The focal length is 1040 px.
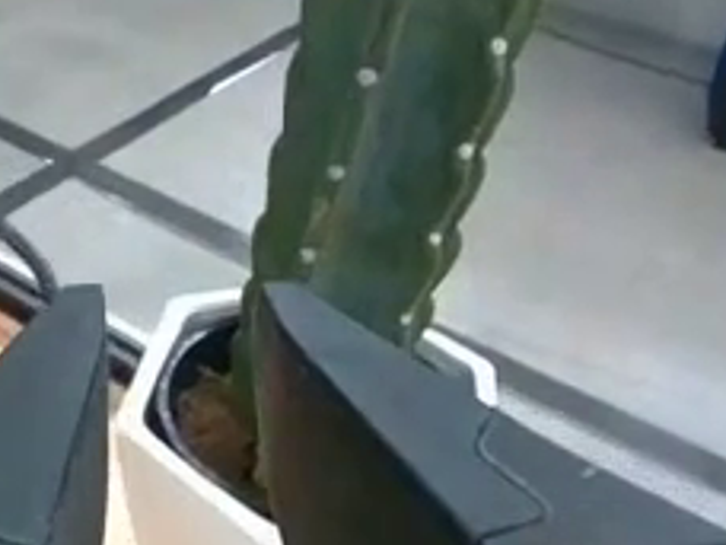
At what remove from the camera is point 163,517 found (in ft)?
1.258

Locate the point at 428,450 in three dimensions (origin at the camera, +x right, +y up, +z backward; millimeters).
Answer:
(4, -12, -76)

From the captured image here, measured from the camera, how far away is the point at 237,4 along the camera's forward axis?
3.070m

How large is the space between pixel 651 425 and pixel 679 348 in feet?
0.728

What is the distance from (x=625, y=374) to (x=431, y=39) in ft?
5.557

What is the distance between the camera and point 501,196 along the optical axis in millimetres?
2316

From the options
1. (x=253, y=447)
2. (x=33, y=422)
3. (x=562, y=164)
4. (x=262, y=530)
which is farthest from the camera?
(x=562, y=164)

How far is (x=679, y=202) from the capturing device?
7.837ft

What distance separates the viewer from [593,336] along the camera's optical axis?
1.996m

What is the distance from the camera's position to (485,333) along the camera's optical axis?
76.91 inches

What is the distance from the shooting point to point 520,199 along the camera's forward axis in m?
2.314

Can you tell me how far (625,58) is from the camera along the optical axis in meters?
2.922

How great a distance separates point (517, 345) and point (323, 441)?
1867 mm

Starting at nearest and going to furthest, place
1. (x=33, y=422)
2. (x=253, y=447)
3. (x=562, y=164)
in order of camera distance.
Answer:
(x=33, y=422) → (x=253, y=447) → (x=562, y=164)

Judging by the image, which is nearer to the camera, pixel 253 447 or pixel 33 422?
pixel 33 422

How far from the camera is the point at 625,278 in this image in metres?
2.142

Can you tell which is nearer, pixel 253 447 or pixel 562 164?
pixel 253 447

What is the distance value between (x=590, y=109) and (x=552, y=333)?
872 millimetres

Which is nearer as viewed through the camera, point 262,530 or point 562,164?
point 262,530

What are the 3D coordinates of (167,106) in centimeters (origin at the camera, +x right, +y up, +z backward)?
(-48.3, 40.8, -253.3)

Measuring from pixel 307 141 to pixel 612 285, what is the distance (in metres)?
1.855

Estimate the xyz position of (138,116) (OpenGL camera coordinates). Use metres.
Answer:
(-0.542, 0.376, -2.470)

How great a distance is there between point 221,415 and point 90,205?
1.828 m
